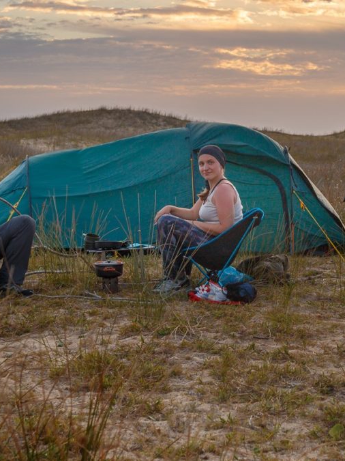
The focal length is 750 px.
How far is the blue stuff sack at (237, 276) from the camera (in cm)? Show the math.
Endpoints: (218, 282), (250, 276)
True size: about 26.9 cm
Apparent size = sqrt((250 - 218)^2 + (282 - 276)^2) = 33 px
Distance = focal length * true size / apparent size = 750 * 26.9 / 33 = 611.4 cm
